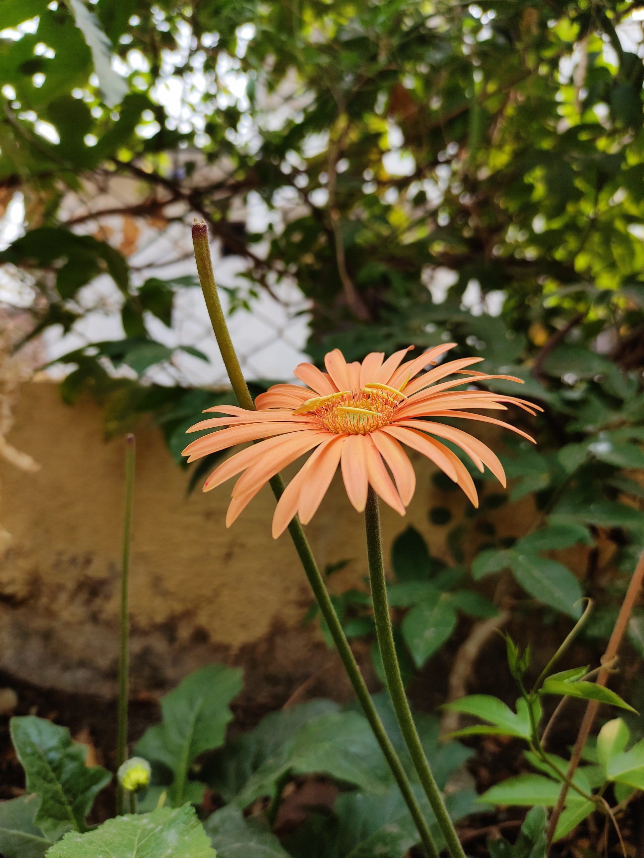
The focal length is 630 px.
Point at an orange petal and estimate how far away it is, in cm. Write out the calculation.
Position in the image: (238, 437)
Edge pixels: (183, 451), (305, 424)
Size in pixels = sqrt((305 - 183)^2 + (451 - 424)^2) = 125 px
Actual size: about 2.7 cm
Depth = focal length * actual size / size in pixels = 630 * 2.7 / 125 = 13.6 cm
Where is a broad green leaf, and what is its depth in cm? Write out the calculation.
Position in the image: (323, 756)
Edge pixels: (236, 797), (376, 744)
Size in pixels = sqrt((376 - 236)^2 + (797 - 744)^2) = 150 px
Actual size: about 5.3 cm
Depth = focal length * actual size / size in pixels = 630 * 5.3 / 150 = 22.3 cm
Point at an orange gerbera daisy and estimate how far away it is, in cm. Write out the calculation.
Position in the image: (356, 432)
Edge pixels: (189, 461), (541, 409)
Size in pixels = sqrt((541 - 189)^2 + (461 - 409)^2) = 356 px
Actual size: about 7.9 cm
Depth = focal length * actual size / size in pixels = 630 * 7.9 / 356 = 14.0 cm
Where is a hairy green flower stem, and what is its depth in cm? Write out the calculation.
Position in the image: (124, 632)
Edge pixels: (119, 812), (129, 437)
Size in pixels = sqrt((129 - 119)^2 + (812 - 437)^2) = 375 px
Actual size: about 12.2 cm
Depth = focal length * actual size / size in pixels = 630 * 12.2 / 375 = 20.5 cm
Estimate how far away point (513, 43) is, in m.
0.296
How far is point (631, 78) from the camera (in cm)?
27.5
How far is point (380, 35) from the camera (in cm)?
32.0
